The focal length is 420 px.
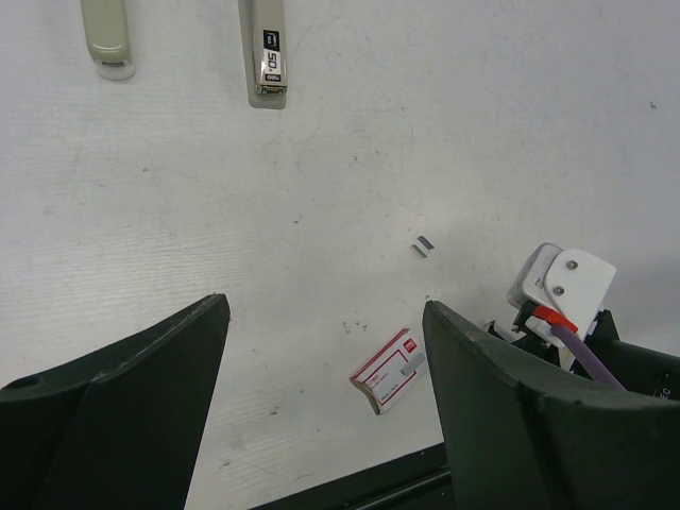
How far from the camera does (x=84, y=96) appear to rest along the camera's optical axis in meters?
0.317

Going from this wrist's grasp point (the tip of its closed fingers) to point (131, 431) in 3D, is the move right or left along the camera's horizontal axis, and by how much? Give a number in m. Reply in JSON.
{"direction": "left", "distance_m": 0.037}

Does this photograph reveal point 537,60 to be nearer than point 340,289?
No

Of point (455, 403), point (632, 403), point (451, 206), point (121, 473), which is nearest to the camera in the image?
point (632, 403)

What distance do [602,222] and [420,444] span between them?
33.3cm

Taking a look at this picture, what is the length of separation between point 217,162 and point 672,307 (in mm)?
540

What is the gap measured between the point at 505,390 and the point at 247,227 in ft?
0.956

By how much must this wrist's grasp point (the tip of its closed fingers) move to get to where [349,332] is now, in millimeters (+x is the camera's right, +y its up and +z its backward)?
(15, -45, -208)

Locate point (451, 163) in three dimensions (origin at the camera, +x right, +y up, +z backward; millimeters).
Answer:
(114, 97, -421)

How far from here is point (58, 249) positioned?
0.968 feet

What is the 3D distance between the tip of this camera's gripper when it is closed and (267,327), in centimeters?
19.6

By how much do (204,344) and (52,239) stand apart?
0.239m

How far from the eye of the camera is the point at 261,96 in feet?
1.168

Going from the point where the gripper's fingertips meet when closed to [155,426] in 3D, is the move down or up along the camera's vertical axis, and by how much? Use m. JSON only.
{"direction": "down", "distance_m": 0.021}

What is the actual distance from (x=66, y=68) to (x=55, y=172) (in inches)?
3.28

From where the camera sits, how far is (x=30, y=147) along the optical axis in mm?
299

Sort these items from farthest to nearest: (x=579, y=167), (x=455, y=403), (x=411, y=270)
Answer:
(x=579, y=167) → (x=411, y=270) → (x=455, y=403)

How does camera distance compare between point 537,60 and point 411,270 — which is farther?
point 537,60

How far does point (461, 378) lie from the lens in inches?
3.98

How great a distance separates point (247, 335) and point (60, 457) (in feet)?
0.885

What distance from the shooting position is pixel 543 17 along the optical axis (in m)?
0.502

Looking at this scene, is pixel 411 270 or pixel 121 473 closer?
pixel 121 473

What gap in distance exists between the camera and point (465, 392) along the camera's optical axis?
97mm

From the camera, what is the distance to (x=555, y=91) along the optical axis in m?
0.488

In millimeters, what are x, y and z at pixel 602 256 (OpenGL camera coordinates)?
(302, 4, -471)

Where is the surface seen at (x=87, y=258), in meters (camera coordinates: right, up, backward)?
(-0.181, 0.001, -0.300)

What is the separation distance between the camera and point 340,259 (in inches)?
14.37
